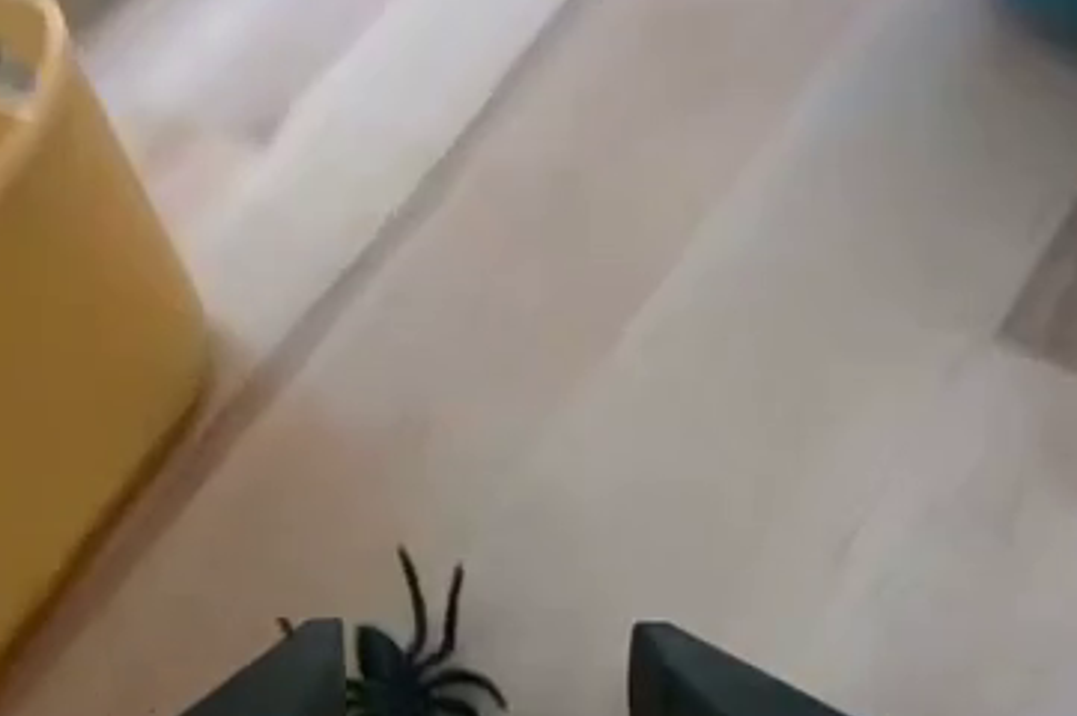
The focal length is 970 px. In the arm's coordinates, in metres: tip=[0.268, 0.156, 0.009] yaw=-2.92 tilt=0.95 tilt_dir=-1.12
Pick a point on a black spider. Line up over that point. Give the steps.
Black spider: pixel (413, 693)
Spot straight below the gripper: (520, 709)
Error right in the picture ≈ -0.015 m
Error up in the picture ≈ 0.003 m
Picture right, in the arm's axes = (cos(yaw), sin(yaw)) = (cos(-2.92), sin(-2.92)) = (-0.976, -0.220)
Picture up, in the arm's axes = (-sin(yaw), cos(yaw)) = (0.220, -0.976)
Move = error right × picture right + error up × picture up = -0.015 × (-0.976, -0.220) + 0.003 × (0.220, -0.976) = (0.015, 0.000) m
Target = tip + move = (0.268, 0.156) + (0.015, 0.000) = (0.283, 0.156) m
Length of the move = √(0.015² + 0.000²) = 0.015 m
Lined up already (within 0.02 m)? 0.015 < 0.02, so yes
